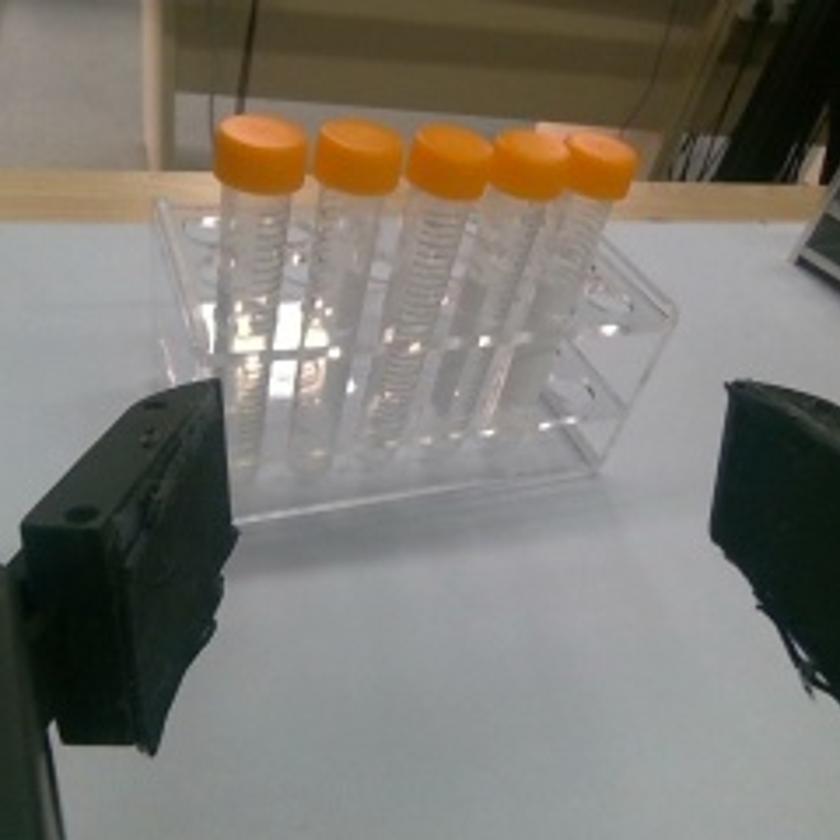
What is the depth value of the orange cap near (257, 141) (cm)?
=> The orange cap near (257, 141) sits 17.1 centimeters from the camera.
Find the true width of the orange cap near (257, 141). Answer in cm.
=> The width of the orange cap near (257, 141) is 2.1 centimeters.
